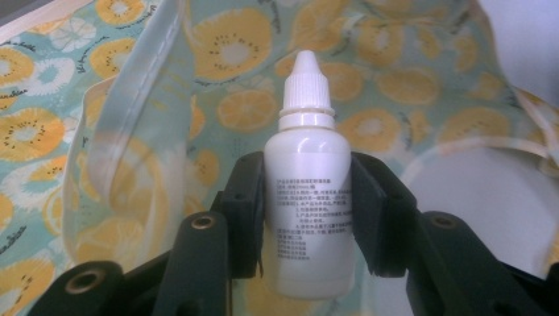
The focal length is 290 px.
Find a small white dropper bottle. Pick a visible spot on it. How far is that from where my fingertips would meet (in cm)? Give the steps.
Where the fingertips would meet: at (305, 174), depth ≈ 11.2 cm
Small white dropper bottle: at (309, 263), depth ≈ 7.2 cm
Forward = object depth - fingertip depth = 7.2 - 11.2 = -4.0 cm
Right of the fingertips ≈ -0.3 cm
Down from the fingertips ≈ 2.0 cm
Total distance = √(forward² + right² + down²) = √((-4.0)² + (-0.3)² + 2.0²) = 4.5 cm
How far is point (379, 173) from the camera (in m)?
0.08
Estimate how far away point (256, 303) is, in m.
0.14
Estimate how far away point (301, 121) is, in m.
0.08
